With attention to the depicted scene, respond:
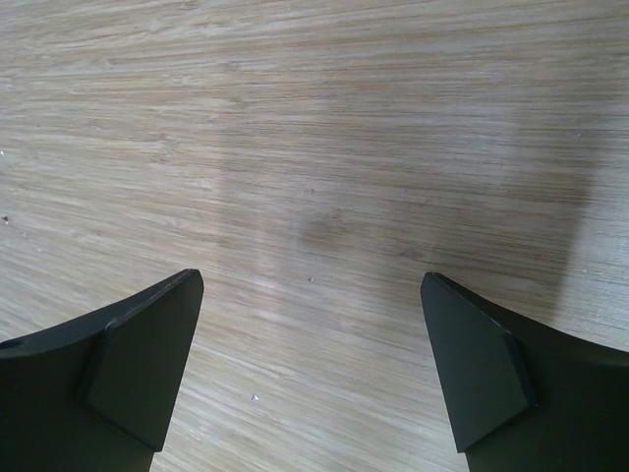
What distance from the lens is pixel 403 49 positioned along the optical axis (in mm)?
140

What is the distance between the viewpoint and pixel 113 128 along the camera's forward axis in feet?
0.732

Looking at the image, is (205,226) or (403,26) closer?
(403,26)

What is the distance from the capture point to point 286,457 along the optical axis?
0.210 meters

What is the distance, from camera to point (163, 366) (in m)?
0.115

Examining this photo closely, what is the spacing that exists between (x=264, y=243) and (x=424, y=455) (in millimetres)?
120

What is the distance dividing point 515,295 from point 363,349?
68 mm

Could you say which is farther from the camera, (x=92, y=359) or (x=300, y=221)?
(x=300, y=221)

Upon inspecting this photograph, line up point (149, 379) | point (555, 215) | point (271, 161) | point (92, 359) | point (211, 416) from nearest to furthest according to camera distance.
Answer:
point (92, 359) < point (149, 379) < point (555, 215) < point (271, 161) < point (211, 416)

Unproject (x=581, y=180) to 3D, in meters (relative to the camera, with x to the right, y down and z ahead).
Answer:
(0.085, -0.018, 0.122)

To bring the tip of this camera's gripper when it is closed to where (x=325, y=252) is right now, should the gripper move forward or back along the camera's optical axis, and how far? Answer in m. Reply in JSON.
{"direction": "forward", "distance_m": 0.023}

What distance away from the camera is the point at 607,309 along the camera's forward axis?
126mm

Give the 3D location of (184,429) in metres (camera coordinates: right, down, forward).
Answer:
(-0.086, 0.126, 0.248)

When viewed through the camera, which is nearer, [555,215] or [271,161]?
[555,215]

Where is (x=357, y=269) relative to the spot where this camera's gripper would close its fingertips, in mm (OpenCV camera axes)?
(21, -3, 17)

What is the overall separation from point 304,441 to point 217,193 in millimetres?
137

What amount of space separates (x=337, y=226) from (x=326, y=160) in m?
0.028

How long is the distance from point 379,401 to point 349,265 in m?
0.064

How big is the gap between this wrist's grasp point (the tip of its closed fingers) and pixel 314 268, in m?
0.028

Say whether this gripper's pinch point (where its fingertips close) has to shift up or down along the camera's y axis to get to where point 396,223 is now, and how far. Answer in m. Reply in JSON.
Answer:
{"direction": "up", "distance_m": 0.023}

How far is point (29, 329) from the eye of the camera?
32.2 cm

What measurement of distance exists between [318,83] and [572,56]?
88 millimetres

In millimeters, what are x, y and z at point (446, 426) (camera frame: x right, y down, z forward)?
(55, 81, 161)

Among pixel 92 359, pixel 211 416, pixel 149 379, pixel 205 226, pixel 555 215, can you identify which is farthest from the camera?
pixel 211 416

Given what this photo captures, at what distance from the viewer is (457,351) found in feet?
0.373

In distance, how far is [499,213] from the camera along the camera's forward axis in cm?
13.6

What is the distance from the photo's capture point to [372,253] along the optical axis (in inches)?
6.37
